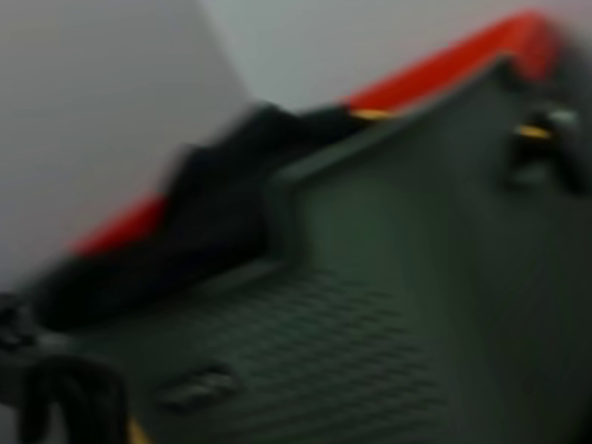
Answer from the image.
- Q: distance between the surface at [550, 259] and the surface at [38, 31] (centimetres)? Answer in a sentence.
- distance from the surface at [550, 259] to the surface at [38, 31] is roughly 41.7 cm
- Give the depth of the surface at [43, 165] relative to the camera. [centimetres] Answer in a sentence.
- In camera coordinates, the surface at [43, 165] has a depth of 69.0 cm.
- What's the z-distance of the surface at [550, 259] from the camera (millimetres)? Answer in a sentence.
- In this image, the depth of the surface at [550, 259] is roughly 503 mm.
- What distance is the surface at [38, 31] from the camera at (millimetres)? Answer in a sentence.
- The surface at [38, 31] appears at a camera distance of 693 mm.
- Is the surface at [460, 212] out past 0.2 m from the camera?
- yes
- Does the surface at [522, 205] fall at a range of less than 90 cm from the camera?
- yes
